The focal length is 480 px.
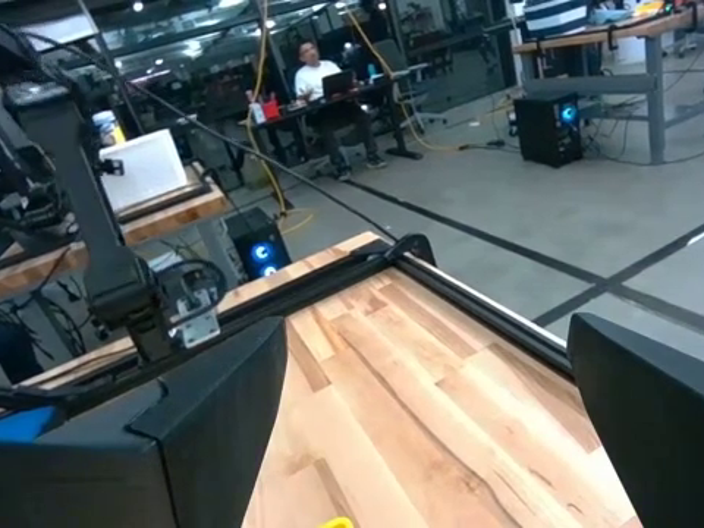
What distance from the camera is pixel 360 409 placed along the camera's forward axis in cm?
50.3

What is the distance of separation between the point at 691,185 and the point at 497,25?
302.7 centimetres

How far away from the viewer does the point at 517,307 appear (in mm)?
2054

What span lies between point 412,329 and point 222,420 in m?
0.55

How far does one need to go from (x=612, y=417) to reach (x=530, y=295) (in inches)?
84.76

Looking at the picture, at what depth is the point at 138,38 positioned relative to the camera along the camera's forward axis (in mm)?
4547

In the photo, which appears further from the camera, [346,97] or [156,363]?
[346,97]

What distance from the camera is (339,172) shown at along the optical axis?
15.876 feet

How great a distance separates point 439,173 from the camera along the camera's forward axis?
4.07 metres

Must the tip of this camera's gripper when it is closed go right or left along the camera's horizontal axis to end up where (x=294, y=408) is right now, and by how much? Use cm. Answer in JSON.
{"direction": "left", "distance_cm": 8.3}

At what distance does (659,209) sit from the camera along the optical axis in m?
2.42

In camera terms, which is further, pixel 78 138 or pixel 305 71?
pixel 305 71

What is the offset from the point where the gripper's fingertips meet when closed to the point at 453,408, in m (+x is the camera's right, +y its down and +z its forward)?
(0.081, 0.123, 0.355)

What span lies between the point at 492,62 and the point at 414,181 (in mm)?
1951

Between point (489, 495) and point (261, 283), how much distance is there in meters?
0.57

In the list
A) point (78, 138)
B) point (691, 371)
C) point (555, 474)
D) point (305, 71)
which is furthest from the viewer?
point (305, 71)

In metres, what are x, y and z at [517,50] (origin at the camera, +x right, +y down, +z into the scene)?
(1.204, -1.555, 3.380)

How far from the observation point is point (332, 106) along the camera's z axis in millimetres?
4509

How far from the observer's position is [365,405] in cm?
50.7

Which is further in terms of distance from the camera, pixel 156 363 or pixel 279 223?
pixel 279 223

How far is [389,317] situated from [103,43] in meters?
4.84

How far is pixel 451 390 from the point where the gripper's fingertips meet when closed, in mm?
404

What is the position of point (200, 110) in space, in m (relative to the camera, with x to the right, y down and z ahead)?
(-1.439, -1.467, 4.704)

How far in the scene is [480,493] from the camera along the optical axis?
0.37m

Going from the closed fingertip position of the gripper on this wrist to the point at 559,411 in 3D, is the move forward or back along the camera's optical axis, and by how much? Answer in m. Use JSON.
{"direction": "forward", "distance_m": 0.309}

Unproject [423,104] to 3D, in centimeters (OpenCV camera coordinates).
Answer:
(74.6, -165.2, 492.0)

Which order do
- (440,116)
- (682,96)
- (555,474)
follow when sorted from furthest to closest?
(440,116)
(682,96)
(555,474)
